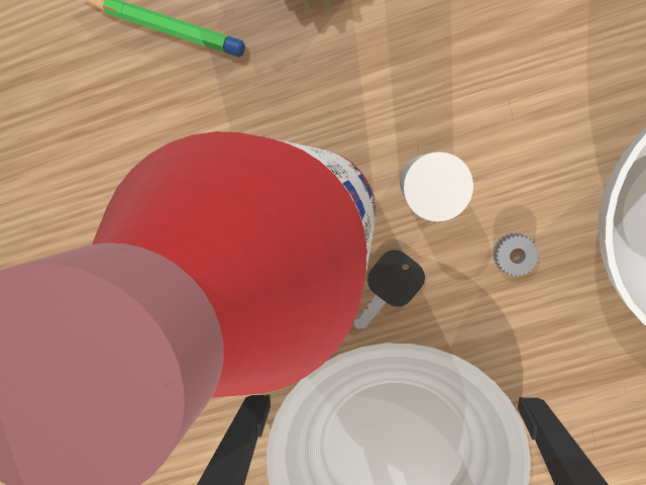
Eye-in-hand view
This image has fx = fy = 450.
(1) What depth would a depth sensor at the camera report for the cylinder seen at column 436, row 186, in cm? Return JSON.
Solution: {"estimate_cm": 18}
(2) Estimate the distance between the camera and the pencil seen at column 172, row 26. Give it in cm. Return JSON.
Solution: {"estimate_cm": 23}
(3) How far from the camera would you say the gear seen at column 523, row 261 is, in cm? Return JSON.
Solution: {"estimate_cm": 23}
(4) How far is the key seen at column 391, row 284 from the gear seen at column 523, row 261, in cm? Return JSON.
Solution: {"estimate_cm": 7}
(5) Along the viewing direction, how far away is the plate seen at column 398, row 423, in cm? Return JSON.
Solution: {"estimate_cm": 26}
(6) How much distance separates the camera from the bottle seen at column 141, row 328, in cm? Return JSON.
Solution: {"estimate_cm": 5}
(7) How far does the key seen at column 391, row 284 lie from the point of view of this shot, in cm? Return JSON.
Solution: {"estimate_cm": 24}
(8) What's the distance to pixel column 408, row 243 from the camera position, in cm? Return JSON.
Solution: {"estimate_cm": 24}
